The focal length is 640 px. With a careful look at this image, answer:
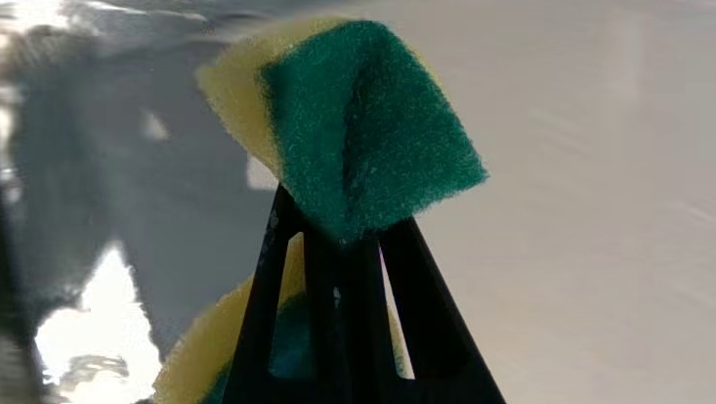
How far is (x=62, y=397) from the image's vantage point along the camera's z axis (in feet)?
1.639

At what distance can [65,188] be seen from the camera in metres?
0.523

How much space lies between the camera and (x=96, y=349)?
516 millimetres

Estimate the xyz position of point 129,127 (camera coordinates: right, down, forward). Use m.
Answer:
(-0.208, -0.068, 0.550)

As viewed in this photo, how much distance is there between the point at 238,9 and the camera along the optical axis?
60.2 cm

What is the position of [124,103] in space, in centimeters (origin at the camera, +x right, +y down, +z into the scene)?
(-21.2, -9.0, 54.9)

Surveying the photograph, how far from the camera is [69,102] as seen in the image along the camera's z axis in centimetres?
53.2

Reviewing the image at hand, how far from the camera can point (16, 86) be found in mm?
516

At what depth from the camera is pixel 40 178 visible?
51.6 centimetres

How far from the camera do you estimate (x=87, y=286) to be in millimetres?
521

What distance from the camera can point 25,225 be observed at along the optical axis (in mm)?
504
